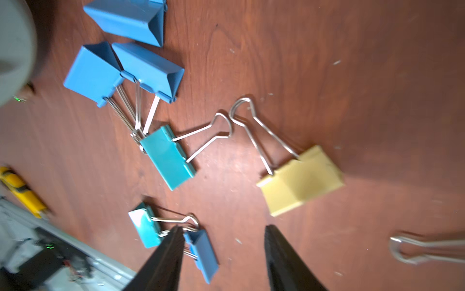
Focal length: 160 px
Shift needed to aim at the yellow clip located at [300, 180], excluding any forward motion? Right 5 cm; up 2 cm
how much further forward from the fingertips to the yellow clip located at [300, 180] 3 cm
